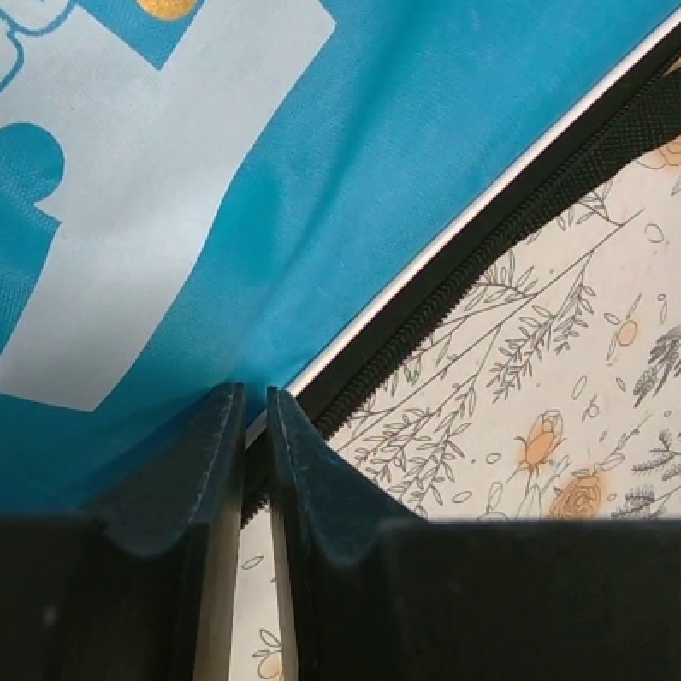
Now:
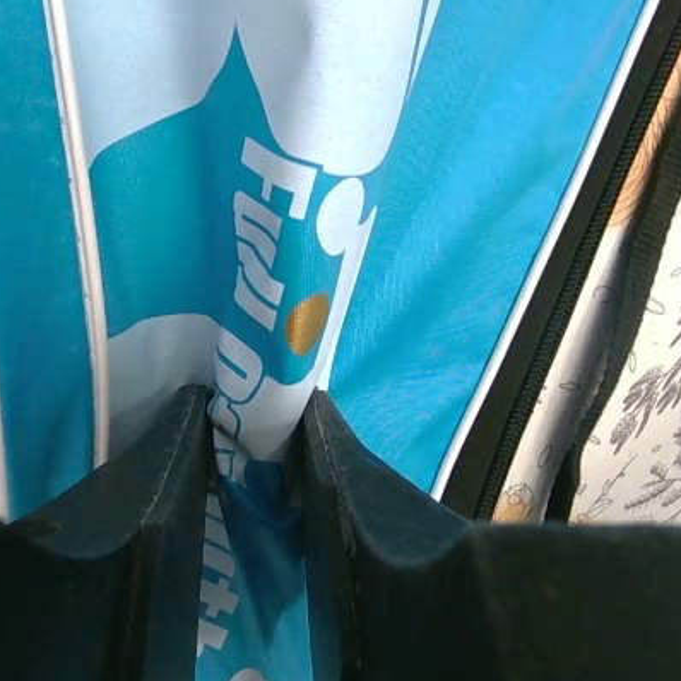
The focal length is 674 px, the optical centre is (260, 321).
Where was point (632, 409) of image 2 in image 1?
[655, 364]
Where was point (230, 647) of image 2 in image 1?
hidden
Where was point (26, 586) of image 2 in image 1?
on the gripper
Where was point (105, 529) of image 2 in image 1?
on the gripper
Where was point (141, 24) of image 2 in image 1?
out of view
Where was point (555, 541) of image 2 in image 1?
on the gripper
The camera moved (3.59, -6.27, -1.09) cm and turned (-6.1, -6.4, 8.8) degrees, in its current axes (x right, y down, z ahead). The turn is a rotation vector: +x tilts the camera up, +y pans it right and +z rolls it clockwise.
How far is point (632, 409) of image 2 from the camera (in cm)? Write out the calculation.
Match in image 1: (655, 364)
Lens distortion: small
Corrected for the turn = (655, 364) rotated by (6.1, 6.4, -8.8) degrees = (762, 221)
Disparity in y = 221 - 409 = -188 px
Pixels from centre = 221 - 321 = -100 px
Depth = (focal length * move down - pixels from centre * move ahead) / disparity = (674 * (-6.27) - (-100) * (-1.09)) / (-188) = (-4225.98 - 109) / (-188) = -4334.98 / (-188) = 23.1 cm
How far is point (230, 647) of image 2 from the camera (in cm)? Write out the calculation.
Match in image 1: hidden, so can't triangulate
Depth by eye ≈ 14.8 cm
